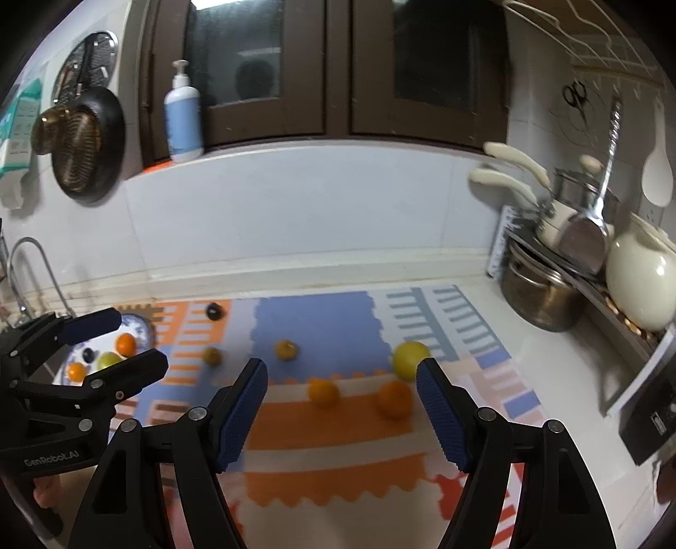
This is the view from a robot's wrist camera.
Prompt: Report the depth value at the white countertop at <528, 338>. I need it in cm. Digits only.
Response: 35.0

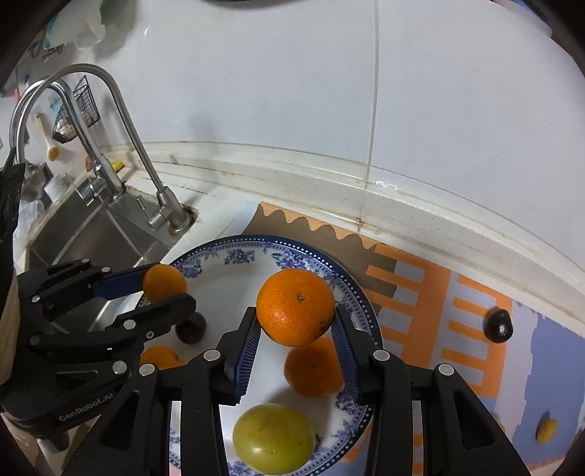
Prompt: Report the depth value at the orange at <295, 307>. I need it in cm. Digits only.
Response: 9.8

